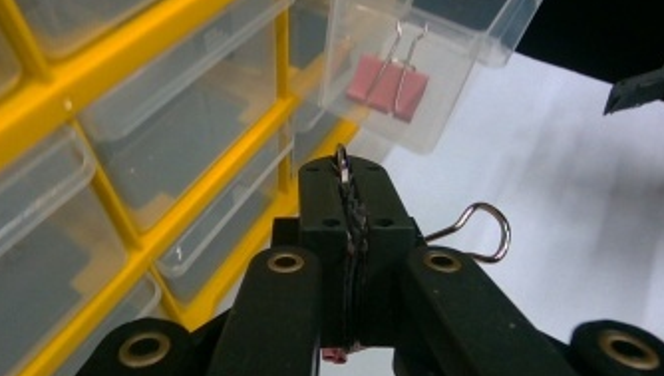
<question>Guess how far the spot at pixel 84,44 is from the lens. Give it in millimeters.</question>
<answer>about 125 mm</answer>
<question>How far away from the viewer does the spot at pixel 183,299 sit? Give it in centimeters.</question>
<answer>about 26.0 cm</answer>
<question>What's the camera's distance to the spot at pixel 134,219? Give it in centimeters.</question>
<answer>about 18.1 cm</answer>
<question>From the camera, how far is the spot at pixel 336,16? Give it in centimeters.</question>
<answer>about 20.2 cm</answer>
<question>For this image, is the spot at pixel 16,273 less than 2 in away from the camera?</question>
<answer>no</answer>
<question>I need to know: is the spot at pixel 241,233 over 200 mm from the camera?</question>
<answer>yes</answer>
